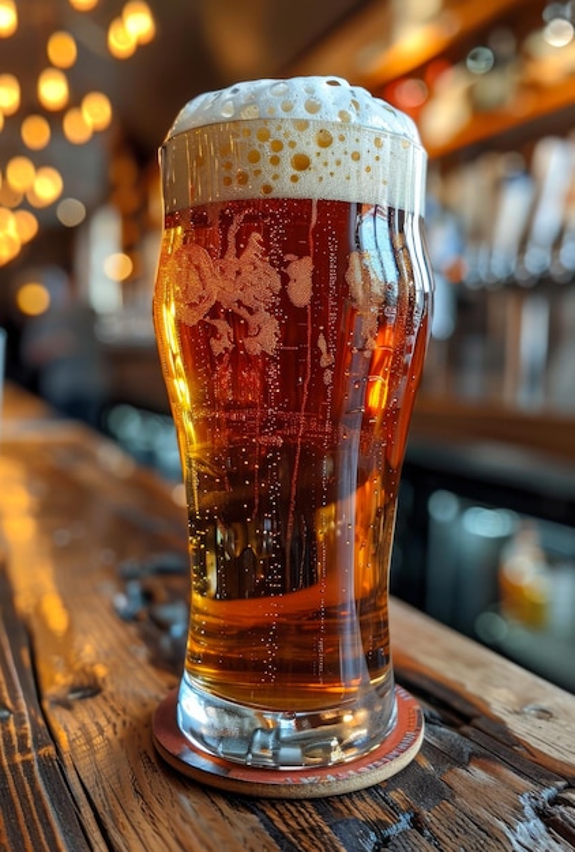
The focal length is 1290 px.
Question: Quick check: how far is the beer foam head at x=293, y=146 from the glass of beer at x=290, y=404?
Options: 76 millimeters | 44 millimeters
Answer: 76 millimeters

Question: Work out how far the round coaster at x=292, y=779 is from the camera's viewpoint.
Options: 367 millimeters | 169 millimeters
Answer: 367 millimeters

Question: dist the round coaster at x=292, y=779 to the spot at x=282, y=132?
Options: 188 millimeters | 295 millimeters | 119 millimeters
Answer: 188 millimeters

Question: How far do you reckon the spot at x=344, y=293 is from the spot at x=207, y=266?
Options: 41 millimeters | 29 millimeters
Answer: 41 millimeters

Question: The beer foam head — depth?
Options: 176 millimeters | 380 millimeters
Answer: 380 millimeters

Question: Depth to the spot at x=369, y=464, please.
Options: 193 millimeters | 803 millimeters | 95 millimeters | 394 millimeters
Answer: 394 millimeters

Question: Estimate depth: the glass of beer at x=290, y=404.
Options: 722 millimeters | 380 millimeters
Answer: 380 millimeters

Question: How far into the scene is the spot at x=282, y=132, counting from the camera?
Options: 379 millimeters | 168 millimeters | 570 millimeters | 252 millimeters
Answer: 379 millimeters

